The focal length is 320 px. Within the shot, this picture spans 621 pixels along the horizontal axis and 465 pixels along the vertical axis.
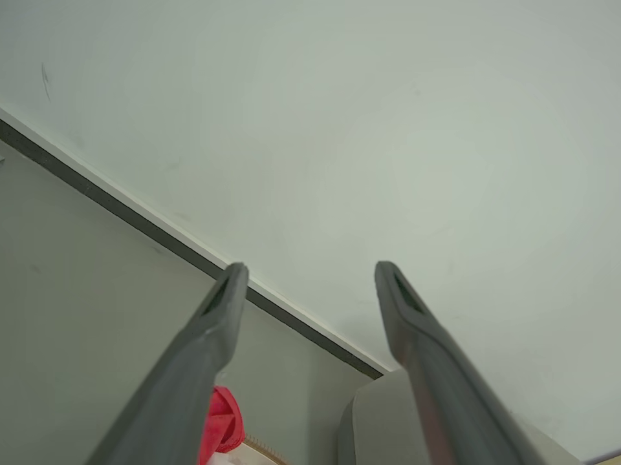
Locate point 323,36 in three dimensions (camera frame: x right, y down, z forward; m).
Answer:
(0.022, -0.330, 0.539)

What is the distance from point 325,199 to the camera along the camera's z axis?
691 millimetres

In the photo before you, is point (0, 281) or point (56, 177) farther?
point (56, 177)

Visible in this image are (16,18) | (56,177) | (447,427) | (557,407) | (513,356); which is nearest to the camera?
(447,427)

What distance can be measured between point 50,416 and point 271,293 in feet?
1.644

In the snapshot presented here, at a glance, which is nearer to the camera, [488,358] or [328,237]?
[328,237]

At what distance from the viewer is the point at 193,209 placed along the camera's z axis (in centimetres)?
70.7

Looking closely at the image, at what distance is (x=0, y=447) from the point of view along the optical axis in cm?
34.4

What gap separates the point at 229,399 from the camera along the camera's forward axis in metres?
0.422

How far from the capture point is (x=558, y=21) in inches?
20.31

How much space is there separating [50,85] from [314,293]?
0.712m

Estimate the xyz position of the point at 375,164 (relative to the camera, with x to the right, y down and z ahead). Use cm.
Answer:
(13.1, -13.8, 64.9)

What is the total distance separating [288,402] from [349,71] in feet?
2.299

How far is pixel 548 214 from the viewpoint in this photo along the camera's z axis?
0.695 meters

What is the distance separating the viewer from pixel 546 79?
56.1 centimetres

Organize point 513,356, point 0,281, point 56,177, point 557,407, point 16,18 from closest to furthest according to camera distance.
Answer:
1. point 0,281
2. point 16,18
3. point 56,177
4. point 513,356
5. point 557,407

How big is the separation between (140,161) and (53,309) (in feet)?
1.069

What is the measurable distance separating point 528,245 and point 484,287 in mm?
145

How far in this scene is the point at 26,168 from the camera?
24.54 inches

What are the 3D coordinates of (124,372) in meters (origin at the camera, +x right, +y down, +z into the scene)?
(-0.314, 0.238, 0.508)

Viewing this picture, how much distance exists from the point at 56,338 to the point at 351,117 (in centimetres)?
62.7

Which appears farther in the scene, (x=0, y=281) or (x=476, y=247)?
(x=476, y=247)

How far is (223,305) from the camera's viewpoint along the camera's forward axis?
0.286 ft
